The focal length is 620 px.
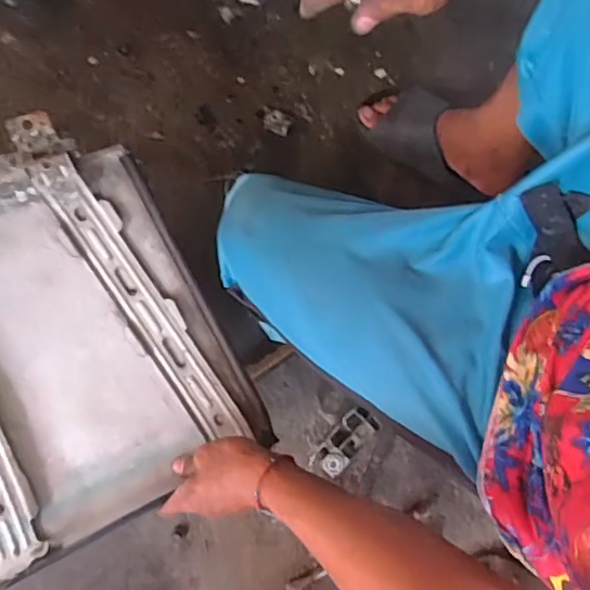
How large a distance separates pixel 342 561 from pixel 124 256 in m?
0.396

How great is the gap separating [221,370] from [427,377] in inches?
9.65

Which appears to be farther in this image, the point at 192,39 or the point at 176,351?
the point at 192,39

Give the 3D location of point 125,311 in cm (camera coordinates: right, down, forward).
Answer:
(-18.5, 1.8, 67.6)

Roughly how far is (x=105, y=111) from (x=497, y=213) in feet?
1.990

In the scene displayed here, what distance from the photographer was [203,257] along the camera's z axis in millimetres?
868

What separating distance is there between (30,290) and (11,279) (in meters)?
0.024

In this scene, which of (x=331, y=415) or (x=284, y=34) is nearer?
(x=331, y=415)

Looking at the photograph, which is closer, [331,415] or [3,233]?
[3,233]

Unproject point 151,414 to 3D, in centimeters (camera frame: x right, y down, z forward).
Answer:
(-15.5, 12.9, 66.6)

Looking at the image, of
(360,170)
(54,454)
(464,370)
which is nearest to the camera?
(464,370)

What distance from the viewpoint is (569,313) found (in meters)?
0.513

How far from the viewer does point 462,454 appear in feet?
1.750

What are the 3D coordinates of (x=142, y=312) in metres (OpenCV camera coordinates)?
(-0.167, 0.020, 0.678)

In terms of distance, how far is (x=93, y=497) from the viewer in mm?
635

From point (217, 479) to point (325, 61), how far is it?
64.7 centimetres

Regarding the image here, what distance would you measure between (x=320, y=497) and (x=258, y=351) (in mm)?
324

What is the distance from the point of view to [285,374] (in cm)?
82.7

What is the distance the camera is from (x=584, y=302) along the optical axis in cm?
51.3

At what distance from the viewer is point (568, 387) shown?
1.520ft

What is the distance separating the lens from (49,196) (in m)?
0.668

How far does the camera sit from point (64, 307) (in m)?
0.678

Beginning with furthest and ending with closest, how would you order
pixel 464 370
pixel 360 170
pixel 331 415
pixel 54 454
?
pixel 360 170 > pixel 331 415 > pixel 54 454 > pixel 464 370
